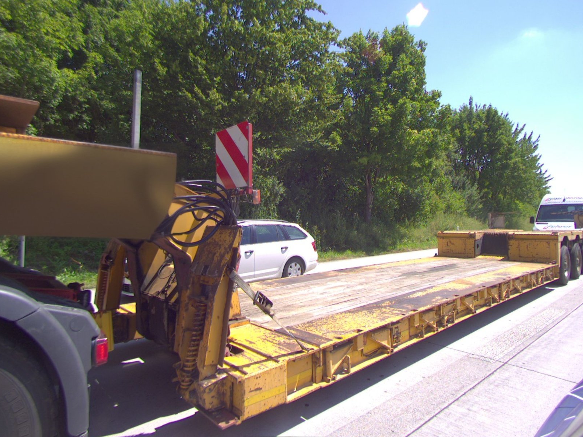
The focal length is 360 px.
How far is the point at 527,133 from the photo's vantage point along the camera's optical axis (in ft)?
129

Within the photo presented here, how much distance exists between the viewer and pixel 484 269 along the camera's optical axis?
6581mm

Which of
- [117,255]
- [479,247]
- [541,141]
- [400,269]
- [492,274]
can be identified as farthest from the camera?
[541,141]

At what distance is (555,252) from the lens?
314 inches

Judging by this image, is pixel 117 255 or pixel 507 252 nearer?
pixel 117 255

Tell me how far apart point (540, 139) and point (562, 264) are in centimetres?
3805

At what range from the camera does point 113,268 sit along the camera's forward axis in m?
3.87

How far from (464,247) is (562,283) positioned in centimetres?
213

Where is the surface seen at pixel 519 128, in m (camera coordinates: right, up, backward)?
(24.86, 9.57, -39.69)

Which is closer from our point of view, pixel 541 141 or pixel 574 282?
pixel 574 282

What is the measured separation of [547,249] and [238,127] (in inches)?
329

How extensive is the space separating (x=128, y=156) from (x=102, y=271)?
2672 millimetres

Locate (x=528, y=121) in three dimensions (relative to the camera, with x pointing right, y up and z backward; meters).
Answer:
(25.78, 10.20, -39.57)

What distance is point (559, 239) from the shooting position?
796 centimetres

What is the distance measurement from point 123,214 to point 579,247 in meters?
10.7

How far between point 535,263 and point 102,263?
8443 millimetres

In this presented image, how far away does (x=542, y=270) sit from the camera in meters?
6.84

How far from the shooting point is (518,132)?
3873 centimetres

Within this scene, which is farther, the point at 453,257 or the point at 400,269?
the point at 453,257

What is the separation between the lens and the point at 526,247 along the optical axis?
8.39 m

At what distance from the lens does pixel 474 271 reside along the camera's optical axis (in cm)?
649

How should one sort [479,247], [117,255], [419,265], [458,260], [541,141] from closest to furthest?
[117,255] < [419,265] < [458,260] < [479,247] < [541,141]

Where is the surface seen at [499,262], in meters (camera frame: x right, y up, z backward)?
(4.57, -0.93, -8.02)
